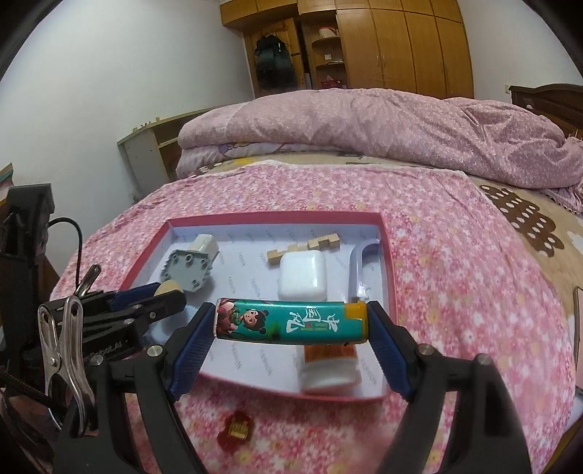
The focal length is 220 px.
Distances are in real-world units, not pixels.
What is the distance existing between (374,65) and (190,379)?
9.424 ft

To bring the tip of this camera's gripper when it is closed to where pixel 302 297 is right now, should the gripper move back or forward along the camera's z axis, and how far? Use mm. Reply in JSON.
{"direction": "forward", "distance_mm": 51}

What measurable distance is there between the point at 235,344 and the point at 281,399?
6.2 centimetres

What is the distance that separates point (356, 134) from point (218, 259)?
524 millimetres

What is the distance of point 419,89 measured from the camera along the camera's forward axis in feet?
5.90

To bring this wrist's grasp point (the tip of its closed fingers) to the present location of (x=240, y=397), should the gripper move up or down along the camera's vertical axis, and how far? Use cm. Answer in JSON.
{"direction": "down", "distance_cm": 8.1}

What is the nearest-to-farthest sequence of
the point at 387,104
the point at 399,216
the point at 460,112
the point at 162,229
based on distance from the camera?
the point at 399,216 < the point at 162,229 < the point at 460,112 < the point at 387,104

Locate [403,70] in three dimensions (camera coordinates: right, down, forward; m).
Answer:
(1.264, -1.970, 1.722)

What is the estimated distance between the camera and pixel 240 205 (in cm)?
36.5

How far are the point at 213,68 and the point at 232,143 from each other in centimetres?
216.5

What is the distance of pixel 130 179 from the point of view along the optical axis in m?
1.29

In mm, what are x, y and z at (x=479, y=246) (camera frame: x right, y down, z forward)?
(234, 2, 208)

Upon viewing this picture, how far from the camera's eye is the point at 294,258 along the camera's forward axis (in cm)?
20.5

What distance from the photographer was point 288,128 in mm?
620

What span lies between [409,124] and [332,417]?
664 millimetres

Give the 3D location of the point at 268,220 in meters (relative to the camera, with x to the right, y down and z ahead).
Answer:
(-0.026, -0.028, 0.254)

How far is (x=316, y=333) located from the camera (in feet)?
0.34

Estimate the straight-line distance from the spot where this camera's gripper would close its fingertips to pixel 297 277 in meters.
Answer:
0.06

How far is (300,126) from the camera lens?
1.995 feet

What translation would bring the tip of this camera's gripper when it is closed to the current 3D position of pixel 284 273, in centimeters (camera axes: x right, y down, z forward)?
(-0.7, -1.2, 6.8)

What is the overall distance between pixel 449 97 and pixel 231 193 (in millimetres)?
2874

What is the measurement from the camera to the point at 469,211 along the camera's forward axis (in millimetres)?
270

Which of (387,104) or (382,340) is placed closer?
(382,340)

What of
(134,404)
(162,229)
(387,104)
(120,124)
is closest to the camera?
(134,404)

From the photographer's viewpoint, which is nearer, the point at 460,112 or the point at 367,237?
the point at 367,237

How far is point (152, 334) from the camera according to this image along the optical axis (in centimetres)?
17.5

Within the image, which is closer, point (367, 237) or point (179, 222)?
point (367, 237)
